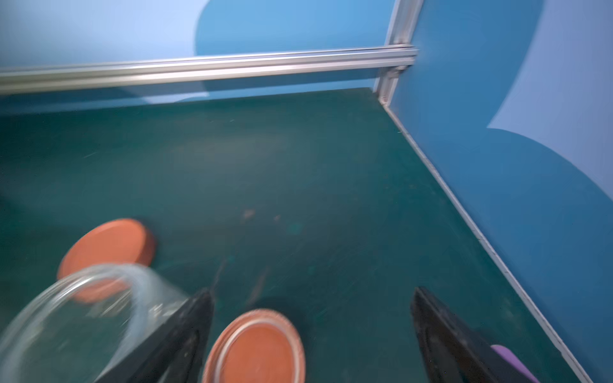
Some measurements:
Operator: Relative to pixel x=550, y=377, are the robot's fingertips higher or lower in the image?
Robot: Higher
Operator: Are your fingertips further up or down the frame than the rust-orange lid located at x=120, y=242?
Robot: Down
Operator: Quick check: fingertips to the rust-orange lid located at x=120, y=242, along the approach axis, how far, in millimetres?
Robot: 131 millimetres
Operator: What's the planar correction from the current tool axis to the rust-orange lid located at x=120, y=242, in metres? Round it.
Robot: Left by 0.22 metres and down by 0.09 metres
